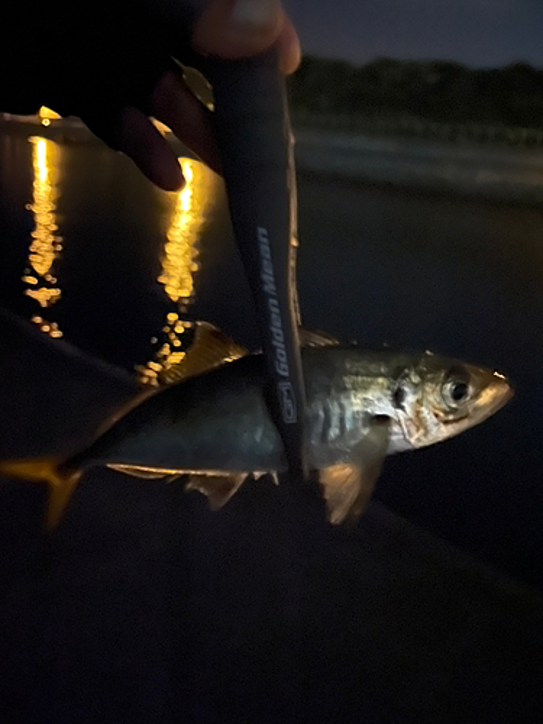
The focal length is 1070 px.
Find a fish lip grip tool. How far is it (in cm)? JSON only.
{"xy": [265, 225], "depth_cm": 38.4}
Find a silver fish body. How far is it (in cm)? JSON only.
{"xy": [335, 416], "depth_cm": 41.0}
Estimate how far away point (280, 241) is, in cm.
38.6
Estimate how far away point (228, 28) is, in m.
0.38
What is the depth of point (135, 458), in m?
0.45
